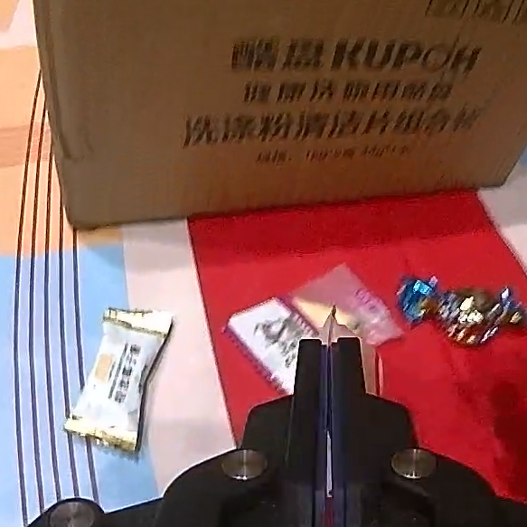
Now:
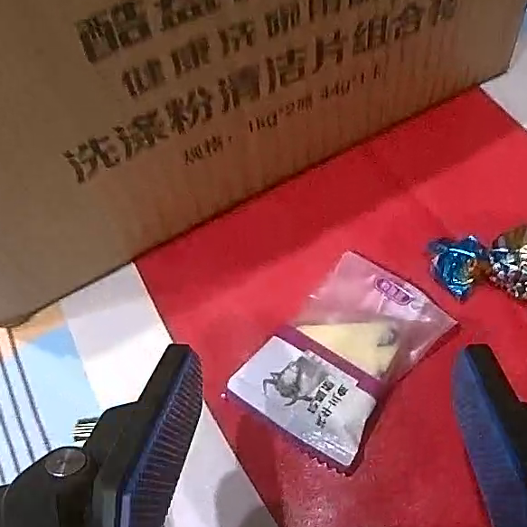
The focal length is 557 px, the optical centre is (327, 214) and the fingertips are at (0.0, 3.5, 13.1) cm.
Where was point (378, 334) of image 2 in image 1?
[346, 323]
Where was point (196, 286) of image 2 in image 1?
[228, 250]
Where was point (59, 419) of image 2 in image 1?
[93, 305]
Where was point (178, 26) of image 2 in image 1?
[292, 69]
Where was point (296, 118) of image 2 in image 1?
[339, 162]
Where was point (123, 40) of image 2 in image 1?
[256, 64]
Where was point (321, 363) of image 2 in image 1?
[300, 326]
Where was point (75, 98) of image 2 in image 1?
[210, 87]
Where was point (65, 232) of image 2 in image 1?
[155, 176]
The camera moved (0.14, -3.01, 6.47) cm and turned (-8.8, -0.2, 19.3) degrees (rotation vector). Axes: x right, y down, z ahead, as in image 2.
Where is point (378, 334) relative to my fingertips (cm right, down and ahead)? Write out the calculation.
In image 1: (346, 323)
Lens distortion: small
Without the rotation = (346, 323) rotated by (8.8, 0.2, -19.3) degrees = (368, 225)
Disparity in y = 225 - 334 = -109 px
Pixels from centre = 225 - 214 = 11 px
Depth = (focal length * move down - pixels from centre * move ahead) / disparity = (557 * (-3.01) - 11 * 6.47) / (-109) = (-1676.57 - 71.17) / (-109) = -1747.74 / (-109) = 16.0 cm
Right of the camera = (x - centre x) * depth / focal length = (378 - 327) * 16.0 / 557 = 1.5 cm
Down from the camera = (y - centre y) * depth / focal length = (334 - 214) * 16.0 / 557 = 3.4 cm
Offset = (right, down, depth) - fingertips = (1.5, 3.4, 16.0) - (0.0, 3.5, 13.1) = (1.5, -0.1, 2.9) cm
Would closing now pinch that exact spot? no
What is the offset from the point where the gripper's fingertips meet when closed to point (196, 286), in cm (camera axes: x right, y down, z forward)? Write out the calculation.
In image 1: (228, 250)
Lens distortion: small
Without the rotation = (228, 250) rotated by (8.8, 0.2, -19.3) degrees = (233, 196)
Disparity in y = 196 - 286 = -90 px
Pixels from centre = 196 - 214 = -18 px
Depth = (focal length * move down - pixels from centre * move ahead) / disparity = (557 * (-3.01) - (-18) * 6.47) / (-90) = (-1676.57 - (-116.46)) / (-90) = -1560.11 / (-90) = 17.3 cm
Right of the camera = (x - centre x) * depth / focal length = (196 - 327) * 17.3 / 557 = -4.1 cm
Down from the camera = (y - centre y) * depth / focal length = (286 - 214) * 17.3 / 557 = 2.2 cm
Offset = (right, down, depth) - fingertips = (-4.1, 2.2, 17.3) - (0.0, 3.5, 13.1) = (-4.1, -1.3, 4.2) cm
Would closing now pinch that exact spot? no
